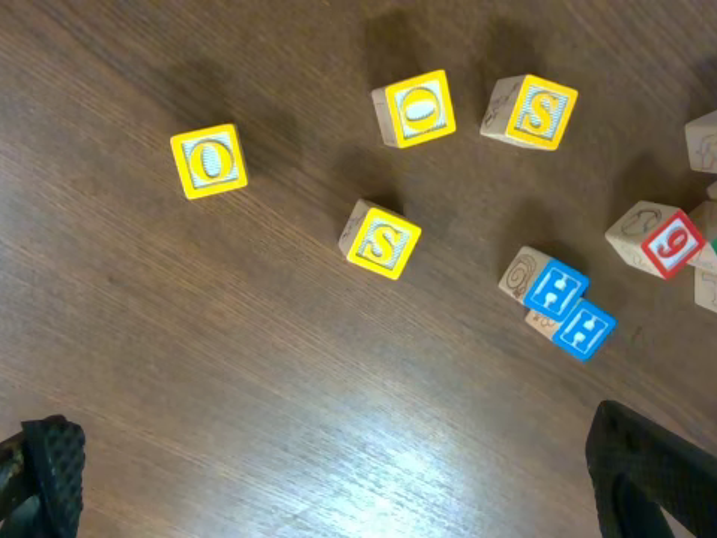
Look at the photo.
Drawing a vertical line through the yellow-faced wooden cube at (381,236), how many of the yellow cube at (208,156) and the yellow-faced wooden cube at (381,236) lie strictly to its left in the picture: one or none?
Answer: one
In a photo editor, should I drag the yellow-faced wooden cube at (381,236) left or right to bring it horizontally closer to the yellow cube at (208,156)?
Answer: left
